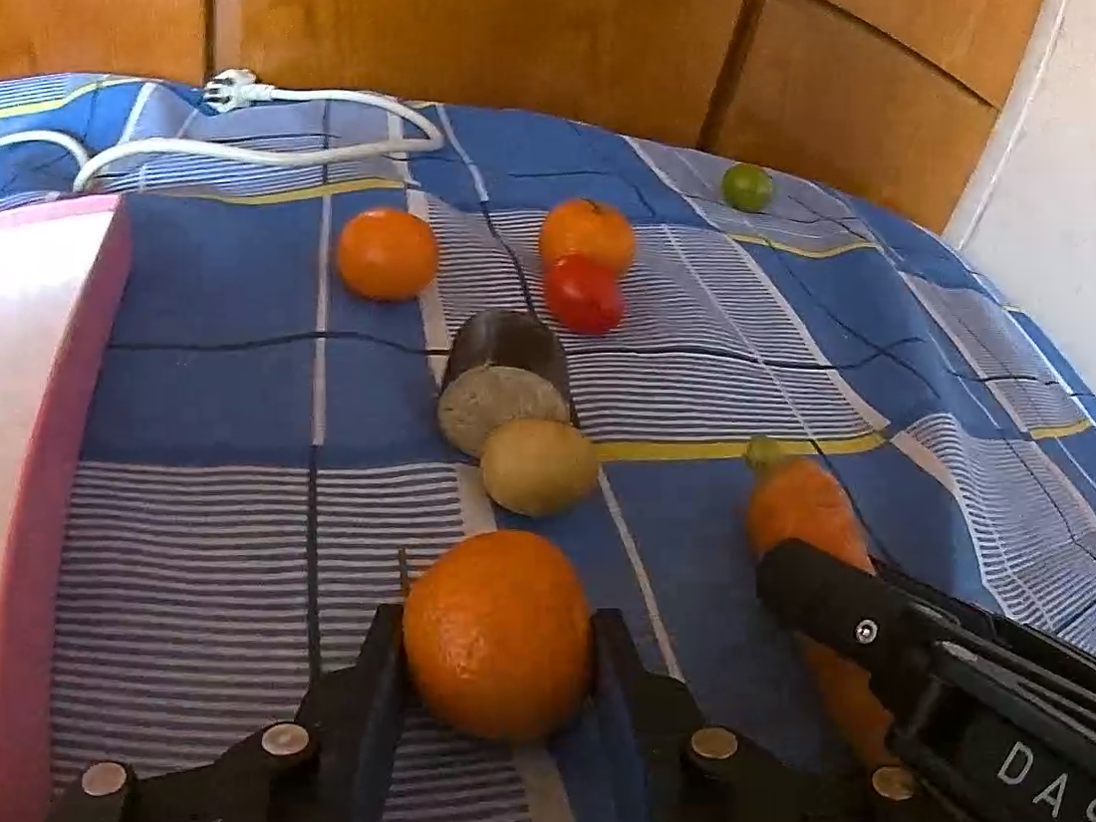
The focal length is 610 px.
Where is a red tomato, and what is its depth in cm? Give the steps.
Pixel: (581, 288)
Edge pixels: (545, 294), (621, 294)
Span in pixels = 621 - 545 = 76 px
True span ~ 2.8 cm
Depth = focal length * true span / span in pixels = 610 * 2.8 / 76 = 22.5 cm
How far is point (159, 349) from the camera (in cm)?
17.3
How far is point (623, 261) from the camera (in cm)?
23.0
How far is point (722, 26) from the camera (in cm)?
36.6
